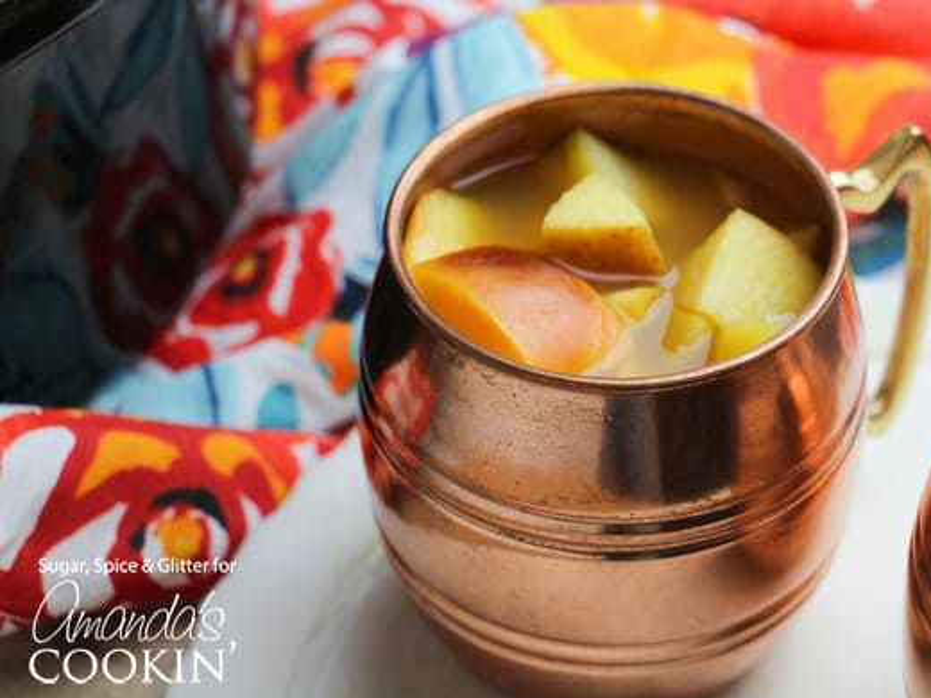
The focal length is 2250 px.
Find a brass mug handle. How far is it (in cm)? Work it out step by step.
Position in the image: (919, 247)
Endpoints: (883, 430), (901, 129)
Size in pixels = √((901 - 883)² + (430 - 129)²) = 302 px
Actual size ≈ 5.6 cm
Depth = focal length · actual size / size in pixels = 2250 · 5.6 / 302 = 41.7 cm
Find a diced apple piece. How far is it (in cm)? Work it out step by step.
Position in the image: (520, 306)
Endpoints: (414, 267), (614, 342)
Size in pixels = √((614 - 414)² + (342 - 267)²) = 214 px
Actual size ≈ 3.6 cm
Depth = focal length · actual size / size in pixels = 2250 · 3.6 / 214 = 37.9 cm
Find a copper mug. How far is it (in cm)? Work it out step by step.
Position in the image: (629, 466)
Endpoints: (489, 680), (790, 144)
Size in pixels = √((790 - 489)² + (680 - 144)²) = 615 px
Actual size ≈ 10.0 cm
Depth = focal length · actual size / size in pixels = 2250 · 10.0 / 615 = 36.6 cm
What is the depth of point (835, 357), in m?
0.371
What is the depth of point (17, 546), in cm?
42.2
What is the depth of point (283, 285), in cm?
50.5
